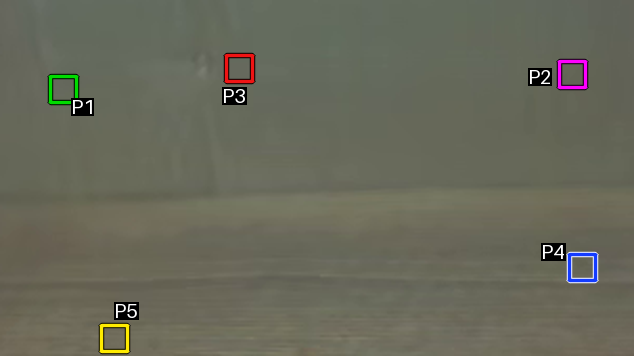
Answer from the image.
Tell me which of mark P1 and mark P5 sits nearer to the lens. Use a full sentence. In this photo, of mark P1 and mark P5, the one closer to the camera is mark P5.
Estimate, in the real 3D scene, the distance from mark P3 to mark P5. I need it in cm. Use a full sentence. The 3D distance between mark P3 and mark P5 comes to 26.6 cm.
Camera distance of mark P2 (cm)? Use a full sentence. The depth of mark P2 is 57.5 cm.
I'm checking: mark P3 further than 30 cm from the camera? Yes.
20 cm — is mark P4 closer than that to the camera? No.
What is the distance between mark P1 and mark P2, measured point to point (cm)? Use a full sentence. distance from mark P1 to mark P2 is roughly 44.9 cm
